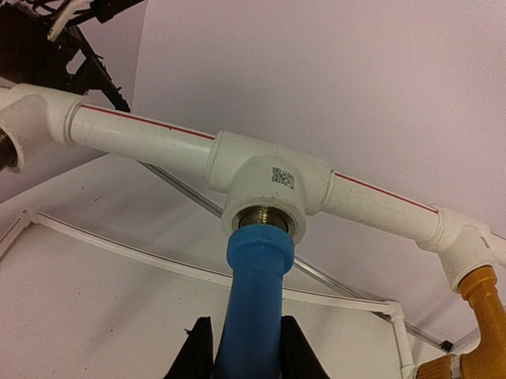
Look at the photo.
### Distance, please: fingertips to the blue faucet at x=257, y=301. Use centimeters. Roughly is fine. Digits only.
2

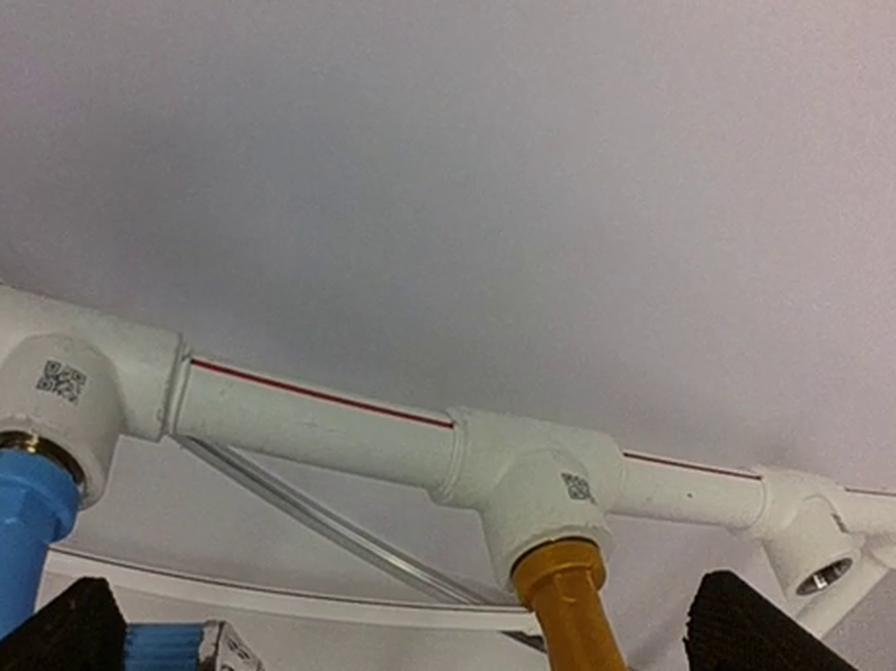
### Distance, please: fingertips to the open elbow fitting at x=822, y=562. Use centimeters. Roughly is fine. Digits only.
22

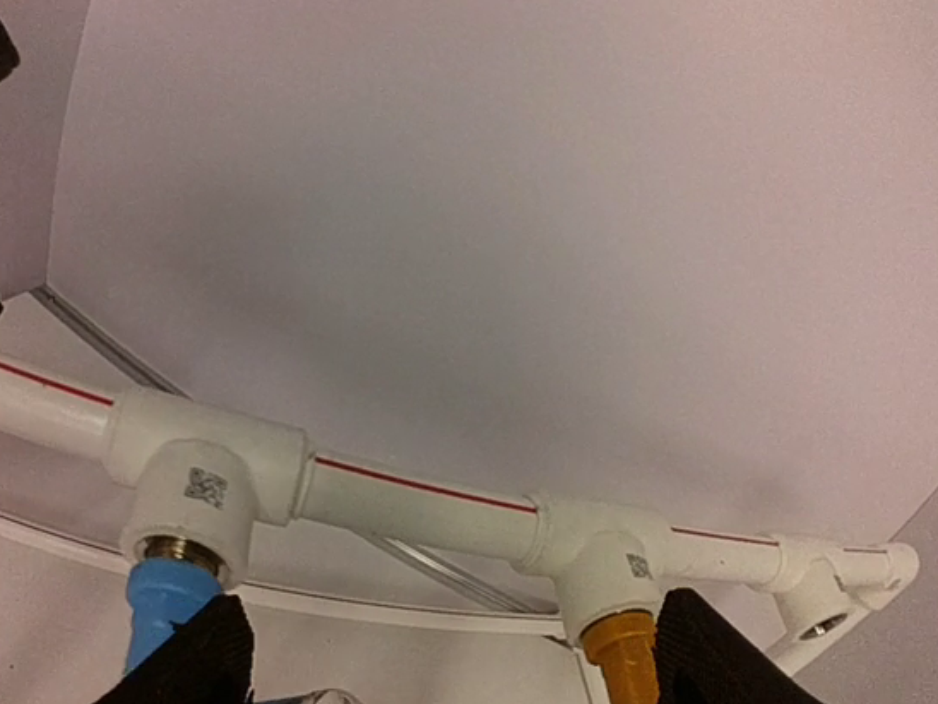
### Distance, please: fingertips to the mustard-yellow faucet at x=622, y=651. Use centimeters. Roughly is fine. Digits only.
12

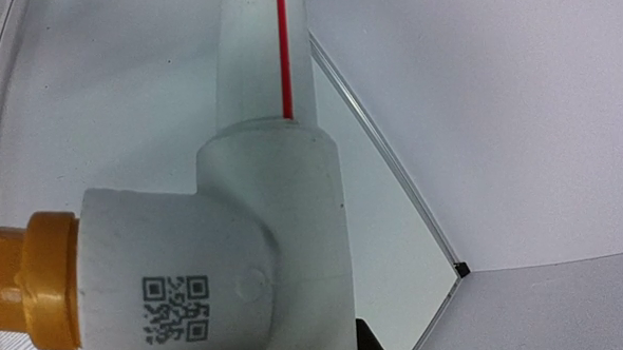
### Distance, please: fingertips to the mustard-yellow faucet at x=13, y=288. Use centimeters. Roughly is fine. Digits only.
7

